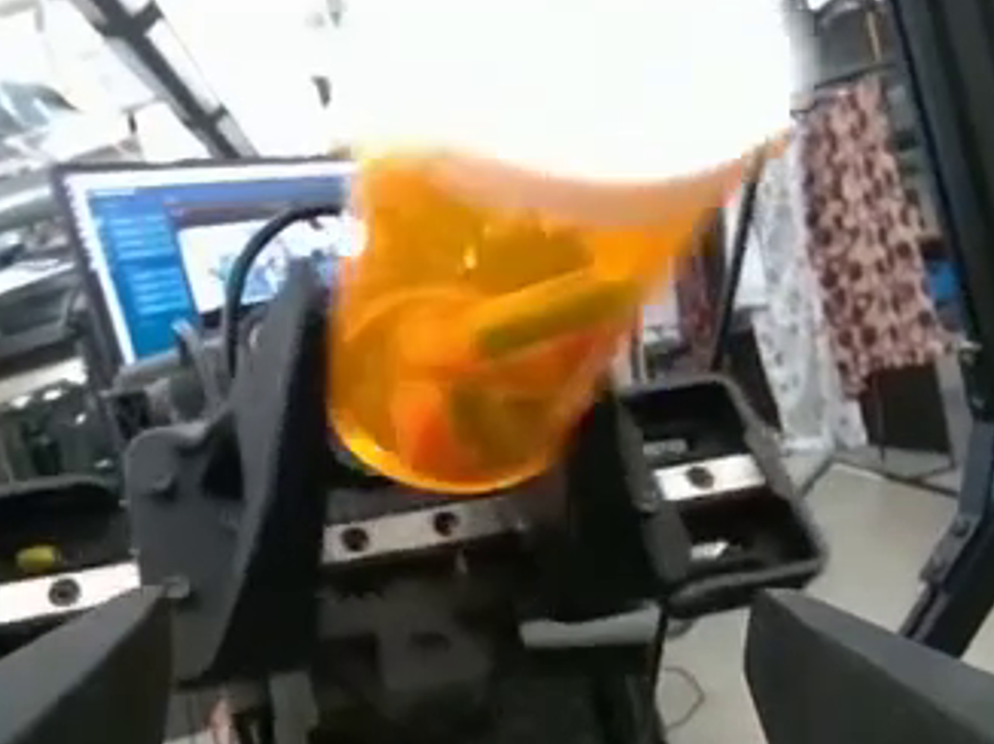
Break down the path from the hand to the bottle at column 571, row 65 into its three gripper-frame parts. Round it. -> The three-part move needed to put the fingertips on the bottle is 1 cm right, 6 cm up and 1 cm forward.
